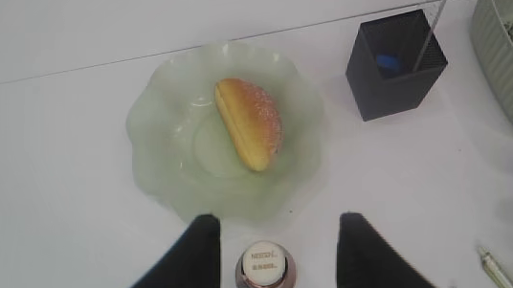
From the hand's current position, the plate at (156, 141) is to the left.
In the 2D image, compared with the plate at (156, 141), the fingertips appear lower.
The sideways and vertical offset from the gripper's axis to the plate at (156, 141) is 13.3 centimeters to the left and 13.4 centimeters down.
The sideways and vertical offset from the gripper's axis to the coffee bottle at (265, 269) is 0.8 centimeters to the left and 15.3 centimeters down.
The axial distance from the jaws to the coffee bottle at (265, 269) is 18.6 centimeters.
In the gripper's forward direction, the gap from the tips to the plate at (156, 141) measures 38.3 centimeters.
